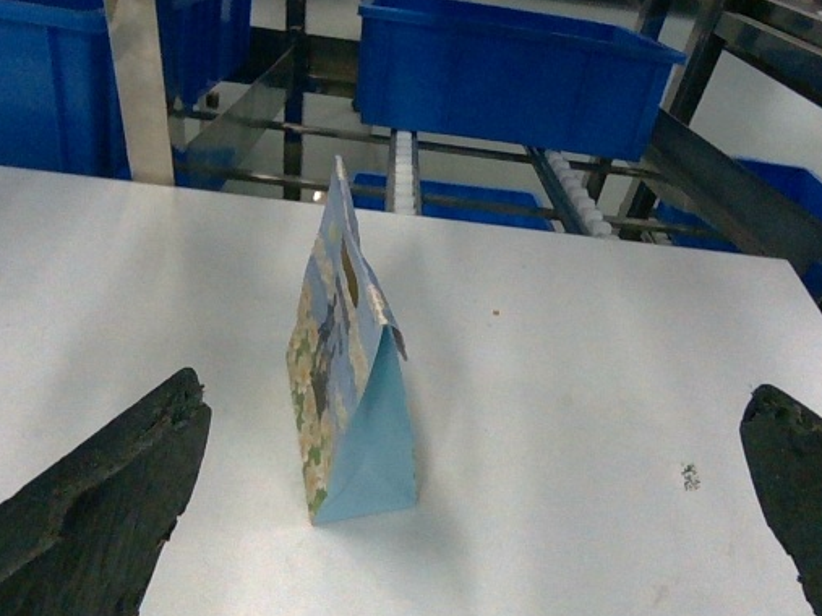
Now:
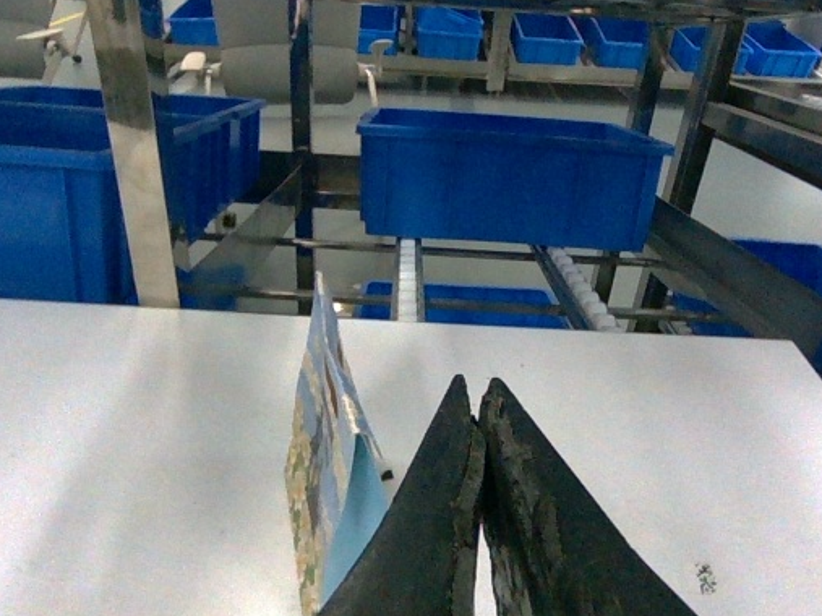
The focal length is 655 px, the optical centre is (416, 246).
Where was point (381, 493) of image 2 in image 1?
[397, 384]
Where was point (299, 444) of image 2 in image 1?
[304, 330]
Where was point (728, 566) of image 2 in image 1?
[712, 466]
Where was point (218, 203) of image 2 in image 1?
[207, 79]
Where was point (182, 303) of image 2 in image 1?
[176, 181]
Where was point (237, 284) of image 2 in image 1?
[227, 165]
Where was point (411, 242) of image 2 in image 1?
[407, 134]
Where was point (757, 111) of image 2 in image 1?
[773, 24]
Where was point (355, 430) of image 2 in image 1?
[383, 321]
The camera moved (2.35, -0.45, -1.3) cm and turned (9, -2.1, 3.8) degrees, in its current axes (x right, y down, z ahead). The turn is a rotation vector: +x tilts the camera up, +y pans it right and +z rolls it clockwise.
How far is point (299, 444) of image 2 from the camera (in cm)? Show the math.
Match in image 1: (304, 330)
Lens distortion: small
Without the rotation = (304, 330) rotated by (-9, 2.1, -3.8) degrees = (335, 444)
Shift in x = 335 - 299 = 36 px
Pixels from centre = 335 - 416 = -81 px
Depth = (focal length * move right - pixels from centre * move ahead) / shift = (655 * 2.35 - (-81) * (-1.3)) / 36 = (1539.25 - 105.3) / 36 = 1433.95 / 36 = 39.8 cm
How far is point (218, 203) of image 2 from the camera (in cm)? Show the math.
Match in image 1: (207, 79)
Lens distortion: small
Without the rotation = (207, 79) rotated by (-9, 2.1, -3.8) degrees = (231, 199)
Shift in x = 231 - 218 = 13 px
Pixels from centre = 231 - 416 = -185 px
Depth = (focal length * move right - pixels from centre * move ahead) / shift = (655 * 2.35 - (-185) * (-1.3)) / 13 = (1539.25 - 240.5) / 13 = 1298.75 / 13 = 99.9 cm
